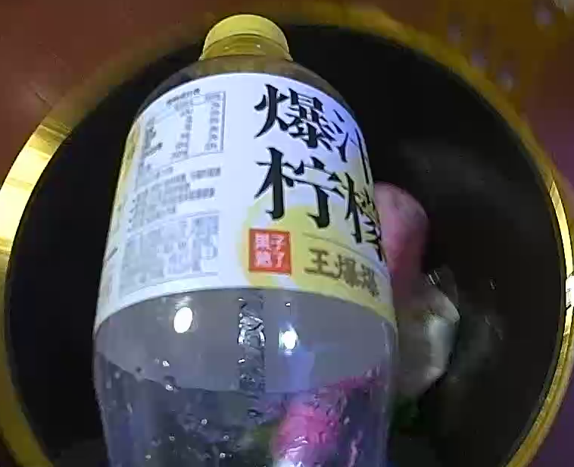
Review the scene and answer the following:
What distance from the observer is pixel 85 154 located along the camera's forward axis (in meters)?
0.18

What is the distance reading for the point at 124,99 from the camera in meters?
0.18

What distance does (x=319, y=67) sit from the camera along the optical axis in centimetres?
21.1

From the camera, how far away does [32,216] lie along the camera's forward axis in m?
0.16

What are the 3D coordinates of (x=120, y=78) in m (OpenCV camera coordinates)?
(-0.067, -0.066, 0.177)

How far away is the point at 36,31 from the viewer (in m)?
0.83

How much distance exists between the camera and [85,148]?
17.7 centimetres

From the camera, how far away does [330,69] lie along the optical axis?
0.692 feet

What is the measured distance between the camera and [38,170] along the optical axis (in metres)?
0.16

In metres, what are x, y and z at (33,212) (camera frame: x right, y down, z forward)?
(-0.096, -0.010, 0.158)

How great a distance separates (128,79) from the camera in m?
0.18
